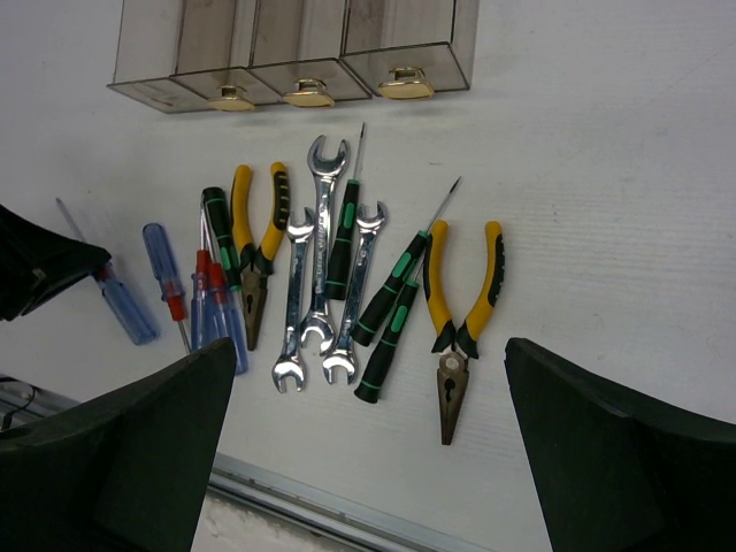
To have a horizontal scan of the image reach the pliers at [455, 345] only after the long wrench at [328, 171], should it begin at the right or left edge? left
Cutting away the image from the bottom up, is the long wrench at [328, 171] gone before the green-handled screwdriver at [380, 307]? no
To move the pliers at [455, 345] onto the spot of the long wrench at [328, 171] by the shortest path, which way does it go in the image, left or right? left
